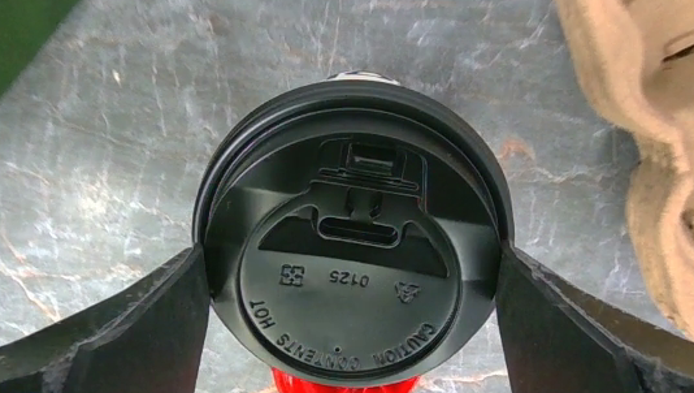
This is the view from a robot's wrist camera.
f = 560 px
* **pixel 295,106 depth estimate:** 0.138 meters
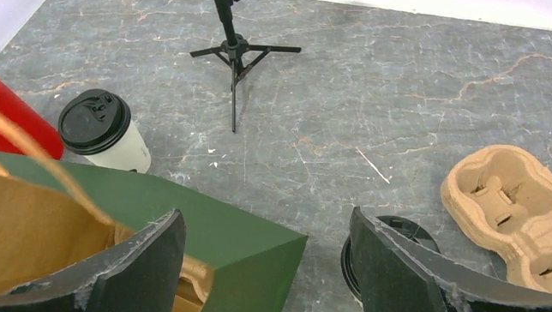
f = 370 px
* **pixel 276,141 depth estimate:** 0.545 meters
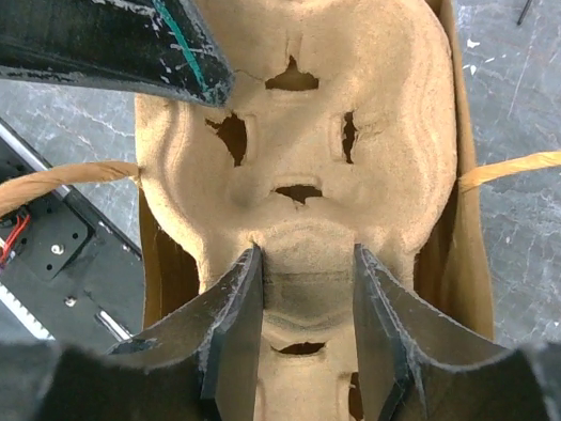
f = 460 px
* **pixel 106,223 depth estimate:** 0.475 meters
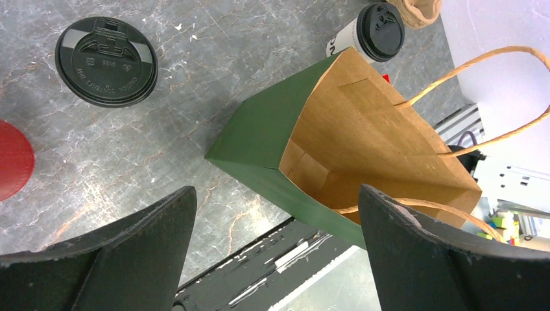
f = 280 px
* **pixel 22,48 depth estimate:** 0.335 meters
